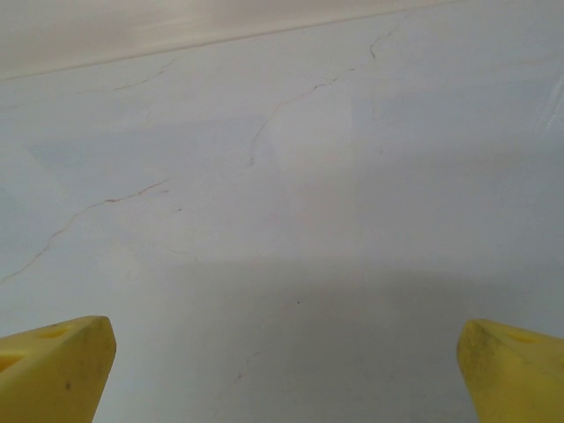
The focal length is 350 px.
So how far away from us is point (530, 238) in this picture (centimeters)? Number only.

17.5

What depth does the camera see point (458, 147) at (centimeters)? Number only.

22.4

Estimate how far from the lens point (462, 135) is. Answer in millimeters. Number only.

231

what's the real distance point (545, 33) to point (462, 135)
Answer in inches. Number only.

6.0

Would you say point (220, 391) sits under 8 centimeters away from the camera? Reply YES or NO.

NO.

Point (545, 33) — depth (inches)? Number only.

11.4

